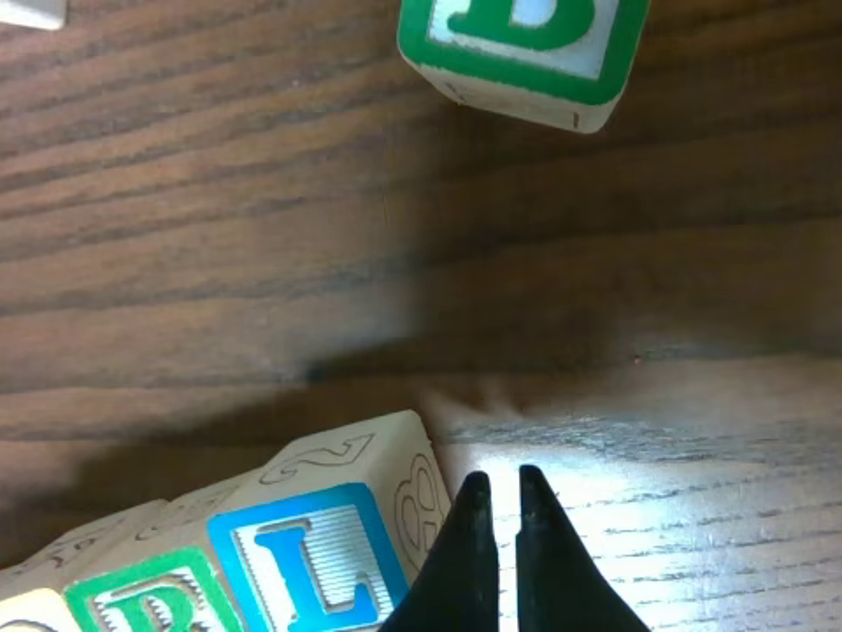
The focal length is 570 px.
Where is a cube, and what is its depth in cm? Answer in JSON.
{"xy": [527, 60], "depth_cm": 7.2}
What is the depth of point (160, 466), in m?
0.126
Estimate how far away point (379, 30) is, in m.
0.102
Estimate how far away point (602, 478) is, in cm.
11.3
